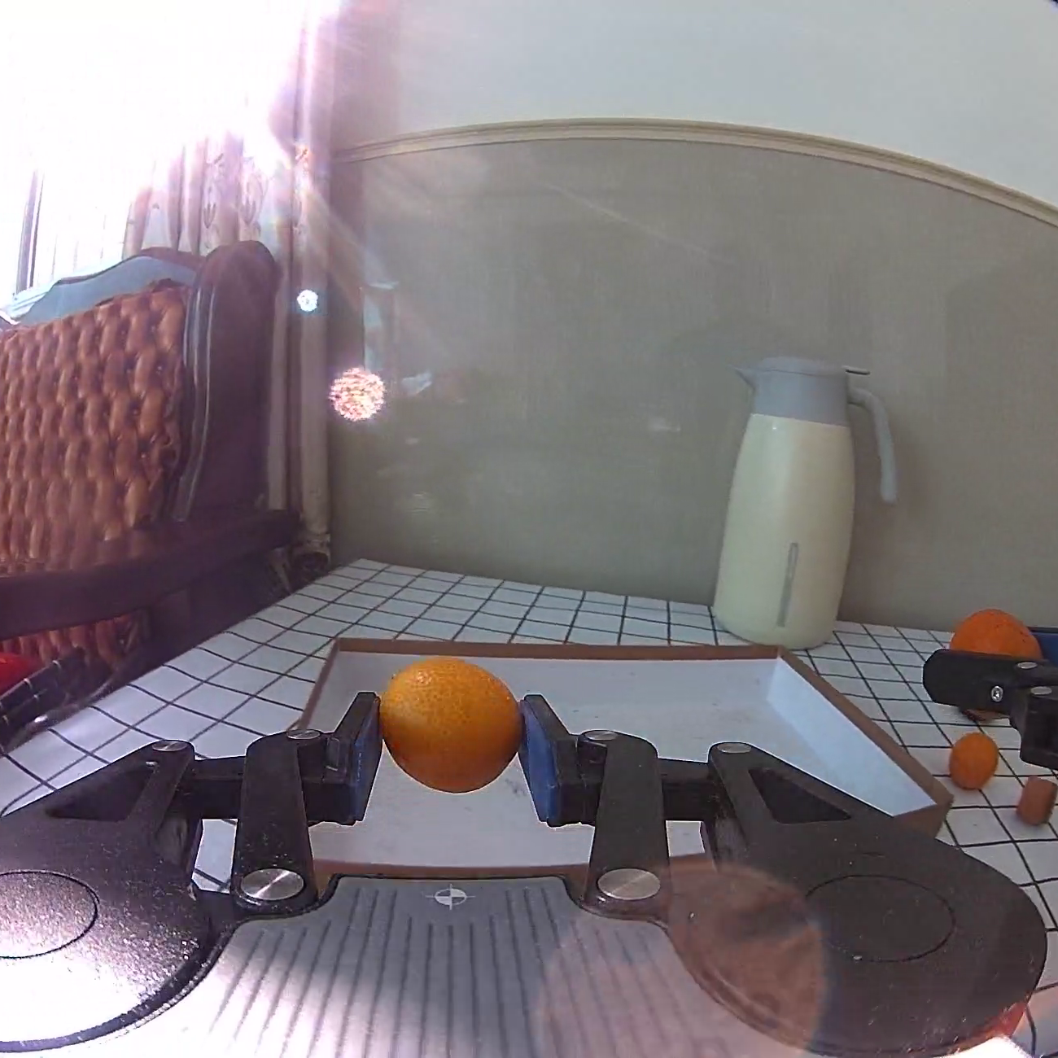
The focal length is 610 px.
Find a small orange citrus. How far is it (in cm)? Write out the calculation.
Location: (449, 721)
Opposite edges: (416, 780), (481, 668)
Size in pixels = √((481 − 416)² + (780 − 668)²) = 129 px
Actual size ≈ 2.9 cm
Depth = focal length × actual size ÷ size in pixels = 610 × 2.9 ÷ 129 = 13.7 cm
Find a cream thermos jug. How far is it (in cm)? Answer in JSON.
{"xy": [788, 526], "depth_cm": 49.6}
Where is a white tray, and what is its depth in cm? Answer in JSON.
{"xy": [688, 699], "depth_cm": 41.7}
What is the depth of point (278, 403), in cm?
73.8
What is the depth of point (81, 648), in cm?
63.9
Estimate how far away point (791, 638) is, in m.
0.512
